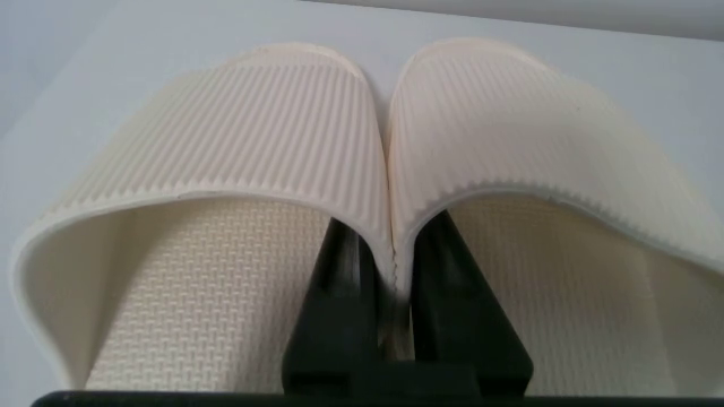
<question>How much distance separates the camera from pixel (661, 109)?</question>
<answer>19.9 centimetres.</answer>
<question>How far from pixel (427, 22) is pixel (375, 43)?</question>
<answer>3.9 centimetres.</answer>
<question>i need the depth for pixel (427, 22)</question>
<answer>22.6 centimetres.</answer>
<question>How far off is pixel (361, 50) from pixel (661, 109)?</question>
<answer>16.7 centimetres.</answer>
